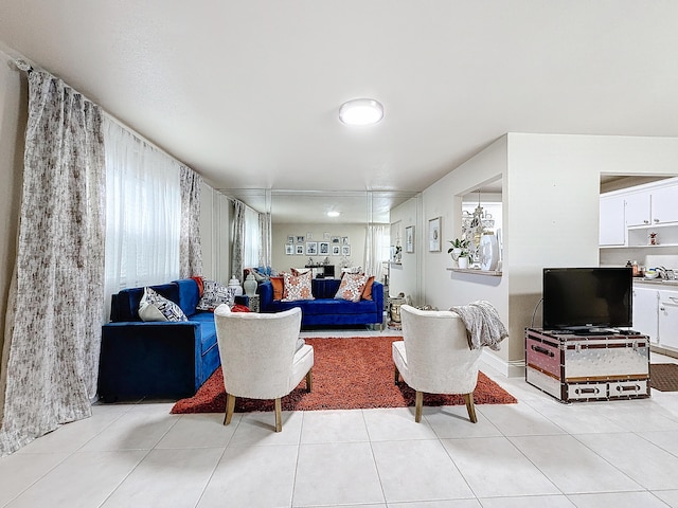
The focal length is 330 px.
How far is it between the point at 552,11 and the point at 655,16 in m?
0.55

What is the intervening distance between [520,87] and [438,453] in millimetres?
2579

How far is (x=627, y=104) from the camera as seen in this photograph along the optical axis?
2.65m

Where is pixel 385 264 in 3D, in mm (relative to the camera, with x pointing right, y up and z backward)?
(1234, -270, -8719)

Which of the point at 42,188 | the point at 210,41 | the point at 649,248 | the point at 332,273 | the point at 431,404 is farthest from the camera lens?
the point at 332,273

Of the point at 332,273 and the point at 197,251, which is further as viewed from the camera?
the point at 332,273

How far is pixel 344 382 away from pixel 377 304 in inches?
91.9

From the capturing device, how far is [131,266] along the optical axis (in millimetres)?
3330

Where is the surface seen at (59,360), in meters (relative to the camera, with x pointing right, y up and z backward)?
(-1.99, -0.76, -2.32)

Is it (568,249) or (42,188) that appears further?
(568,249)

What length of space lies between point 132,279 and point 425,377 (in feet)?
9.81

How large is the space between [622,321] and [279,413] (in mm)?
3177

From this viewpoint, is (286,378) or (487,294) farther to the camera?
(487,294)

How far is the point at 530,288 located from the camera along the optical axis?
3289 millimetres

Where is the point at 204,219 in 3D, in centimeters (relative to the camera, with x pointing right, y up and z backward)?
(-230, 59, -558)

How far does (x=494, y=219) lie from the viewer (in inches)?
260

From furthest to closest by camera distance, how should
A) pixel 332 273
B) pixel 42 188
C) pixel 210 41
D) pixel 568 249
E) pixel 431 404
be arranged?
1. pixel 332 273
2. pixel 568 249
3. pixel 431 404
4. pixel 42 188
5. pixel 210 41

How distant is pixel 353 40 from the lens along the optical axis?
1.86 m

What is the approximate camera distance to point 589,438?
2180 millimetres

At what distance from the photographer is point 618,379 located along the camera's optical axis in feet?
9.17

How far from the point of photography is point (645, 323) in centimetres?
419

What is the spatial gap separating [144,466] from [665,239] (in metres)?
6.23

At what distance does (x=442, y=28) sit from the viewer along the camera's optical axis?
1.75 meters
